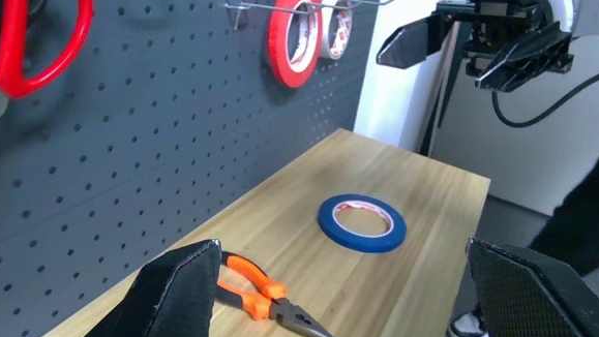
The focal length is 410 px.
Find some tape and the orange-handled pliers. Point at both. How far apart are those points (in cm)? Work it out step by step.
Tape: at (382, 243), depth ≈ 47.8 cm
Orange-handled pliers: at (269, 303), depth ≈ 37.2 cm
Difference across the image ≈ 13.2 cm
Depth difference = 47.8 - 37.2 = 10.6 cm
Total distance = sqrt(difference across the image^2 + depth difference^2) = sqrt(13.2^2 + 10.6^2) = 16.9 cm
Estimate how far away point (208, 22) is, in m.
0.354
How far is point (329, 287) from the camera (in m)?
0.414
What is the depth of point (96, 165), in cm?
30.9
